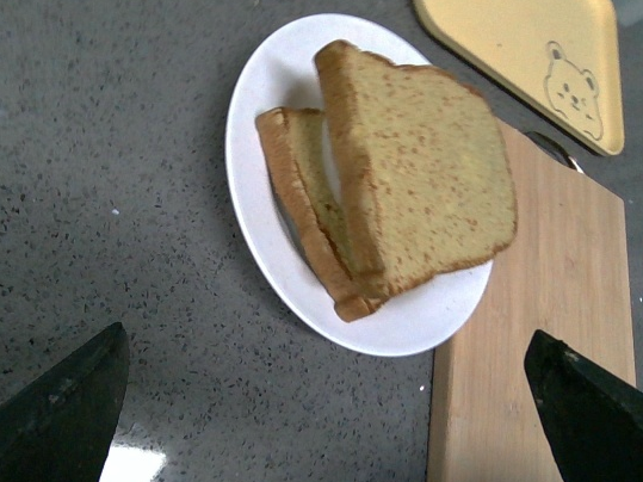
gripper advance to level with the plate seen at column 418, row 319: 5.6 in
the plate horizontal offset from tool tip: right 2.7 in
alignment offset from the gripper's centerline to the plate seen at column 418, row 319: right 2.7 in, down 4.0 in
